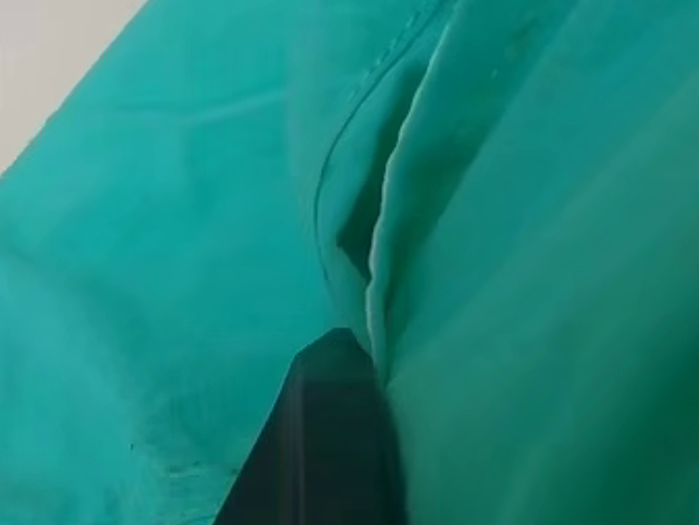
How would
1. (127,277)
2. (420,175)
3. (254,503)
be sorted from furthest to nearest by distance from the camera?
(127,277), (420,175), (254,503)

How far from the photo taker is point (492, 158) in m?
0.088

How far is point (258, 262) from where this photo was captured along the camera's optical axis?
0.370 feet

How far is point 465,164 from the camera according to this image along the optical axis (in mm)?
91

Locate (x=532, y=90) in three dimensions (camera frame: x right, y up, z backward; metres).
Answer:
(0.019, 0.018, -0.089)

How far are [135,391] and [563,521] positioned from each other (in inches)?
2.35

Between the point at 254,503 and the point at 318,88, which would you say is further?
the point at 318,88

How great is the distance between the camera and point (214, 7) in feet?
0.436

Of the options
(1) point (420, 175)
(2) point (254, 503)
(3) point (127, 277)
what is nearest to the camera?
(2) point (254, 503)

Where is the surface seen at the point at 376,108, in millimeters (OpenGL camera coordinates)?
(3, 18, -96)

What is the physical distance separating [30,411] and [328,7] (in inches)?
2.79

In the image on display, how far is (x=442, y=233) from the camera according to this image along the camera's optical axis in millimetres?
87

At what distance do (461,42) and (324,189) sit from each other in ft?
0.075

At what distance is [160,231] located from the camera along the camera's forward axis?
121 mm

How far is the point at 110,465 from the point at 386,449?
0.167 ft

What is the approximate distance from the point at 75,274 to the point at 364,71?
0.055m

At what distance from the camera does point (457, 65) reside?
0.093 m

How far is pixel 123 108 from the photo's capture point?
0.437 ft

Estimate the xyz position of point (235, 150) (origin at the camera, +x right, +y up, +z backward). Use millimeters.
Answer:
(-17, 17, -122)

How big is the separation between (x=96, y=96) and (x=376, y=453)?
9.2cm

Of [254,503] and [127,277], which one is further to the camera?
[127,277]

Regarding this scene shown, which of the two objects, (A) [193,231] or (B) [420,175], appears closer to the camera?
(B) [420,175]

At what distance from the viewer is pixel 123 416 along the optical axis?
0.108 m
